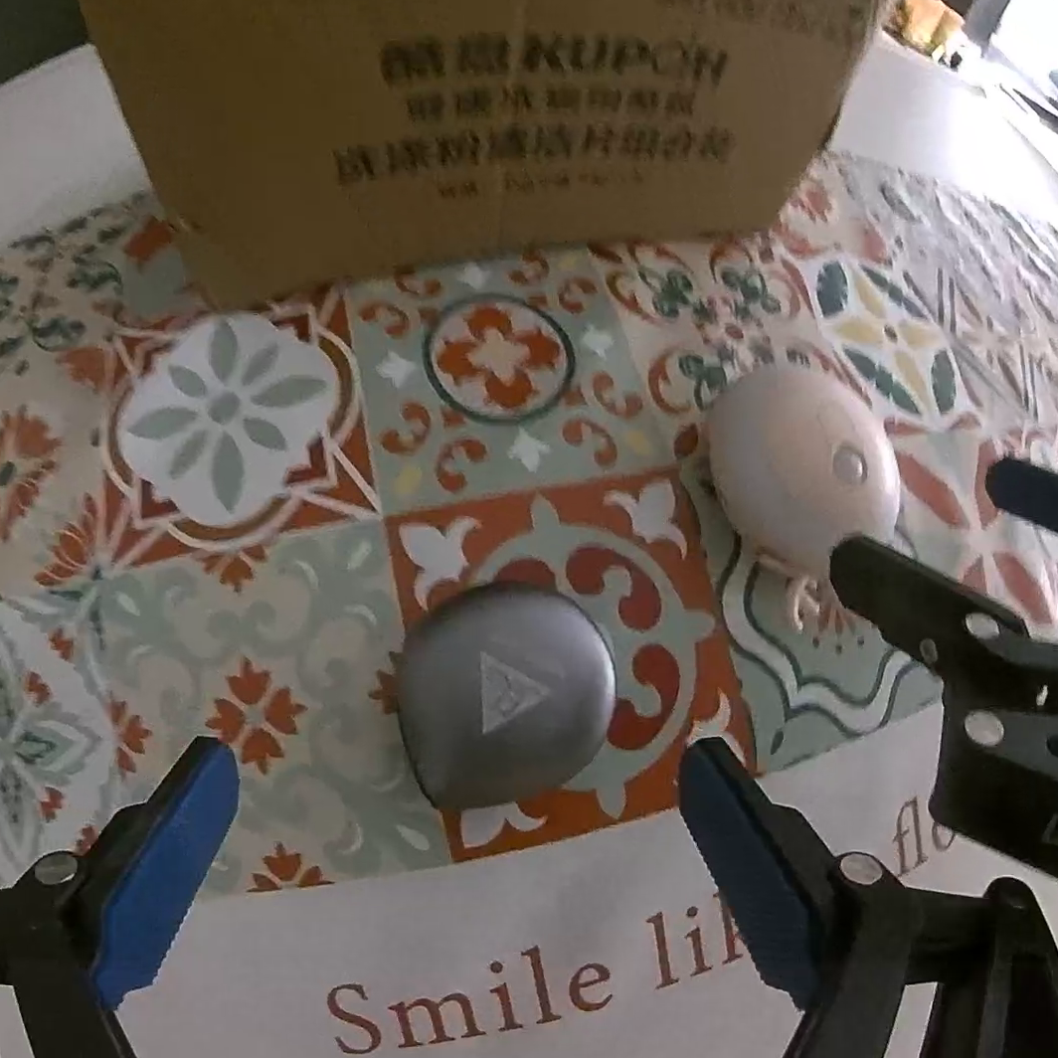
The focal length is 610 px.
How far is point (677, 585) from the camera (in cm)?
17.3
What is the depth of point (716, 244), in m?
0.211
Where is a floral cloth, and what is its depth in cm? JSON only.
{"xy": [141, 525], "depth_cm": 17.5}
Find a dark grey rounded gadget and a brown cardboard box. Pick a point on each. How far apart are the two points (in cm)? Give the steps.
Dark grey rounded gadget: at (505, 677), depth ≈ 13.8 cm
Brown cardboard box: at (351, 89), depth ≈ 11.8 cm
Offset across the image ≈ 15.3 cm
Depth offset = 13.8 − 11.8 = 2.0 cm
Total distance = √(offset across the image² + depth offset²) = √(15.3² + 2.0²) = 15.4 cm
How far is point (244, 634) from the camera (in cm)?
16.7
